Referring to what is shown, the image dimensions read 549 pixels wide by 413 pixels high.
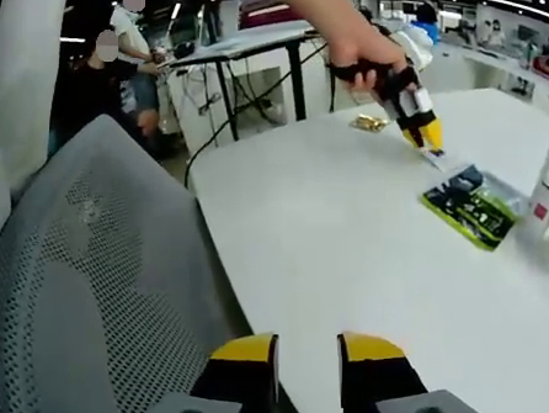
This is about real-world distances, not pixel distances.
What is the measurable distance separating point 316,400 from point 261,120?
222.0cm

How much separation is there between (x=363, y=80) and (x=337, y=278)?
25.7cm

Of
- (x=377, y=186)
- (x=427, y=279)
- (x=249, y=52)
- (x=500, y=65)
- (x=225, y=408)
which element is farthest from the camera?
(x=500, y=65)

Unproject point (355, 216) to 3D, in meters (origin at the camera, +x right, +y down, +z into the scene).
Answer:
(0.090, 0.011, 0.284)

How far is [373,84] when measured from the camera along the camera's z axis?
30.9 centimetres

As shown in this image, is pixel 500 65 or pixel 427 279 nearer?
pixel 427 279

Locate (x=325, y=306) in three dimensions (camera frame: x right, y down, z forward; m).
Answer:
(0.042, 0.085, 0.207)

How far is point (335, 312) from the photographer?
20.1 cm

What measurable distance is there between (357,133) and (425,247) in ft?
0.890

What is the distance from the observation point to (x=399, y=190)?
0.307 meters

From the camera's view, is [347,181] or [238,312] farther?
[347,181]

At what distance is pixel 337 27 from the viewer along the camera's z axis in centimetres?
24.8

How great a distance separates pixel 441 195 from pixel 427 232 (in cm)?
7.0

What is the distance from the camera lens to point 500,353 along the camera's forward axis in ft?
0.424

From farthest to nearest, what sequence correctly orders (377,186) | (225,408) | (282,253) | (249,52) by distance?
(249,52) > (377,186) > (282,253) > (225,408)

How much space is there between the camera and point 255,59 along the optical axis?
1.668 m

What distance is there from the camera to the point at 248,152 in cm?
43.9

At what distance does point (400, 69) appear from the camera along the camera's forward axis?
0.916ft

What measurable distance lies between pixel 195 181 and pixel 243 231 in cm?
14.8

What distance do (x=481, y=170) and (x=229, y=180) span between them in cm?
39.2

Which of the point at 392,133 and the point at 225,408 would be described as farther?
the point at 392,133

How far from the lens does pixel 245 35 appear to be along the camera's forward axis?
58.7 centimetres

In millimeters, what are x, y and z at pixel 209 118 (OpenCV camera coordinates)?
(-461, -609, 1718)
